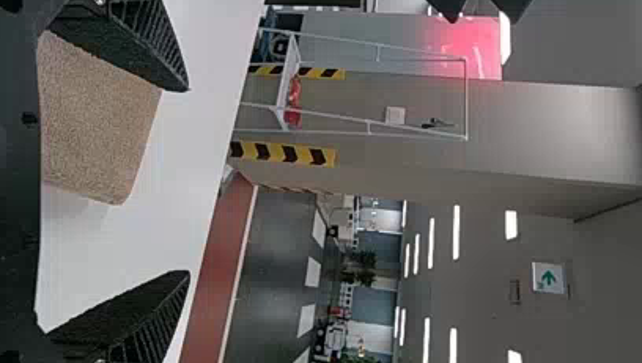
(1) Locate the towel with one point. If it isn't there, say None.
Solution: (98, 123)
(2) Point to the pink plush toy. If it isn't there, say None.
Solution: None
(3) For the surface at (483, 261) and the surface at (419, 170), whose distance to the camera is larger?
Solution: The surface at (483, 261).
(4) does the surface at (2, 107) exceed 20 cm in distance from the camera
Solution: Nope.
